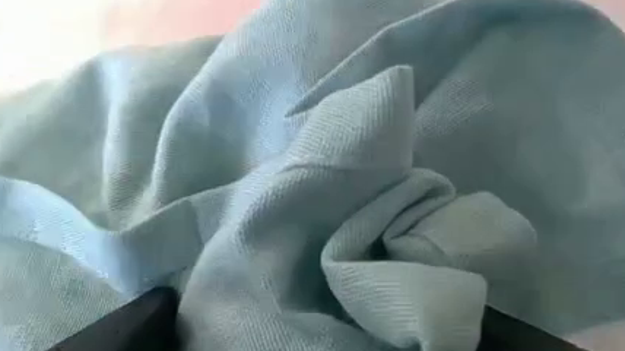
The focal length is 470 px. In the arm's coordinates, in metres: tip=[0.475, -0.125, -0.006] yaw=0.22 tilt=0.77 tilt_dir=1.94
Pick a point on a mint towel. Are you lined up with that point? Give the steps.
Mint towel: at (378, 299)
Going straight down, the gripper lands at: (307, 312)
Gap right in the picture ≈ 0.014 m
Gap up in the picture ≈ -0.005 m, ignoring height (the point only appears above the landing spot because of the viewpoint)
Picture right, in the arm's axes = (cos(yaw), sin(yaw)) = (cos(0.22), sin(0.22)) = (0.976, 0.218)
Picture up, in the arm's axes = (-sin(yaw), cos(yaw)) = (-0.218, 0.976)
Move = gap right * picture right + gap up * picture up = 0.014 * (0.976, 0.218) + (-0.005) * (-0.218, 0.976) = (0.015, -0.002) m
Target = tip + move = (0.475, -0.125) + (0.015, -0.002) = (0.490, -0.127) m
Distance to move = sqrt(0.015^2 + (-0.002)^2) = 0.015 m
Lined up (within 0.02 m)? 0.015 < 0.02, so yes
